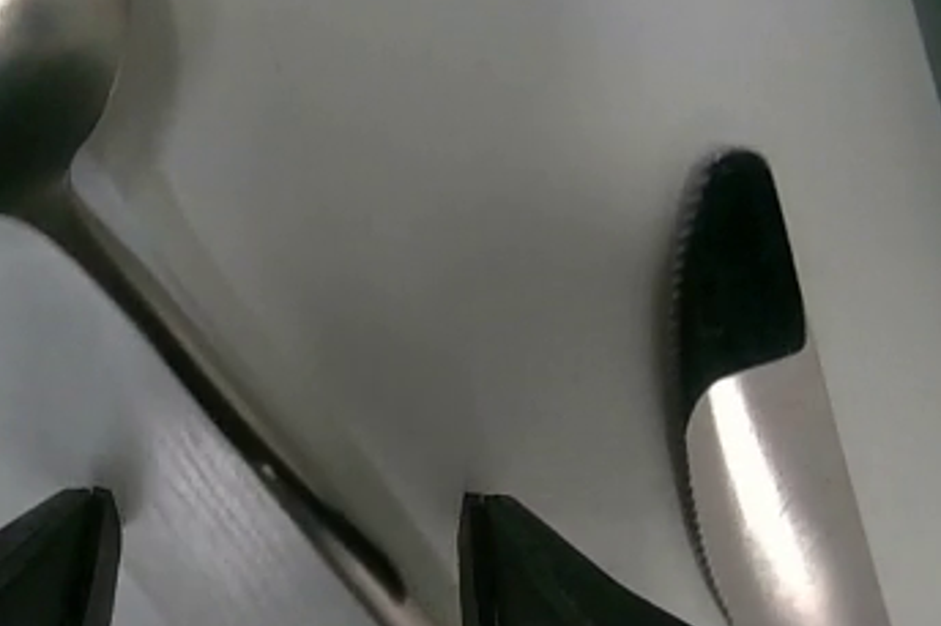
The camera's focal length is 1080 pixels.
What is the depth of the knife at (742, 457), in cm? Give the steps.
Physical size ≈ 2.1 cm
Endpoints: (680, 474), (836, 432)
Size in the image = sqrt((836 - 680)^2 + (474 - 432)^2) = 162 px
Depth = focal length * physical size / size in the image = 1080 * 2.1 / 162 = 14.0 cm
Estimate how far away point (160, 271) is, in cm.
13.6
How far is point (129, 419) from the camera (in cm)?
14.7
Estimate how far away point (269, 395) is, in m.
0.144
